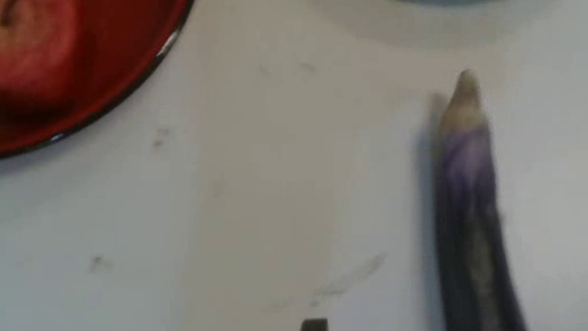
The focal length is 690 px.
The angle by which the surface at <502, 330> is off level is 13 deg.
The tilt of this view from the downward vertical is 12 deg.
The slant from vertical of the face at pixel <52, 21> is 61 deg.
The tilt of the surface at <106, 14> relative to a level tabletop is 6 deg.
